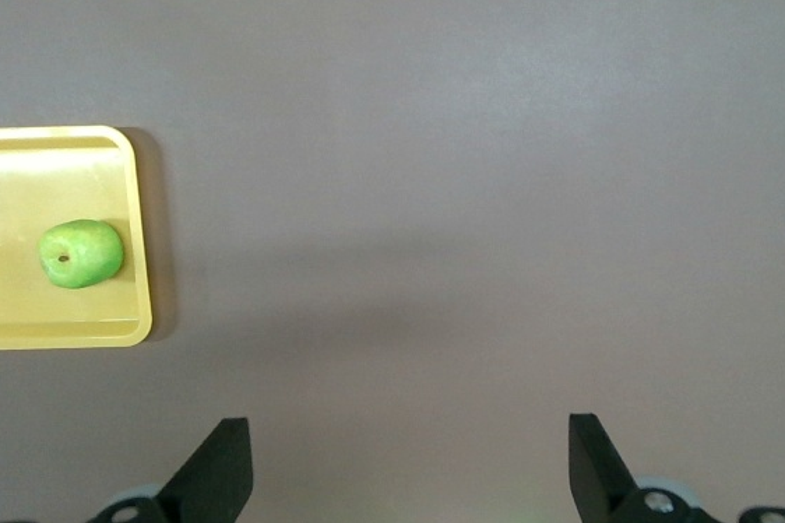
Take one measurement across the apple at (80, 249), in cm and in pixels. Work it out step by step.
Physical size ~ 7.3 cm
Edge pixels: (73, 222), (89, 284)
Size in the image = sqrt((89 - 73)**2 + (284 - 222)**2) = 64 px
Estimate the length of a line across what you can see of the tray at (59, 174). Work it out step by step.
Physical size ~ 27.0 cm
Edge pixels: (74, 126), (74, 347)
Size in the image = 347 - 126 = 221 px
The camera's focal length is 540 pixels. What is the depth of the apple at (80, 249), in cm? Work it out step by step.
Depth = focal length * physical size / size in the image = 540 * 7.3 / 64 = 61.6 cm
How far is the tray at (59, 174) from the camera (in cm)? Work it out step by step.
Depth = focal length * physical size / size in the image = 540 * 27.0 / 221 = 66.0 cm
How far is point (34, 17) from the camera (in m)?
0.62
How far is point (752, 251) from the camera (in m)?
0.64
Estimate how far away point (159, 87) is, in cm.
63.0
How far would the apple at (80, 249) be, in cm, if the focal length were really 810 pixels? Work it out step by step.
Depth = focal length * physical size / size in the image = 810 * 7.3 / 64 = 92.4 cm
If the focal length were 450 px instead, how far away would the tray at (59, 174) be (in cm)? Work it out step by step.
Depth = focal length * physical size / size in the image = 450 * 27.0 / 221 = 55.0 cm
